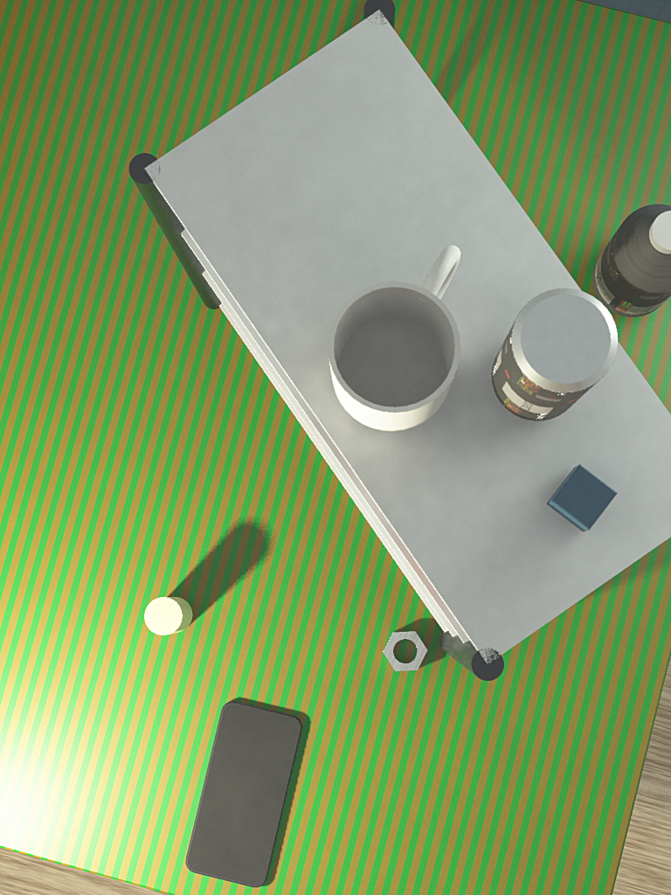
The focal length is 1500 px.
From the mug located at (397, 350) to the nut located at (415, 661) it is 0.4 meters.
The range from the camera to the cube located at (582, 498) is 0.8 meters.
The range from the camera to the can located at (554, 354) is 0.7 meters.
Going straight from the cube located at (582, 498) to the spot at pixel (29, 102) covers 0.7 meters.
Seen from the camera, the mug located at (397, 350) lies at a depth of 0.9 meters.
Measured point to point, the can located at (554, 354) and the spot at pixel (257, 723) are 0.6 meters apart.
The 3D distance between the spot at pixel (576, 614) and the spot at pixel (269, 756) comes to 0.3 meters.
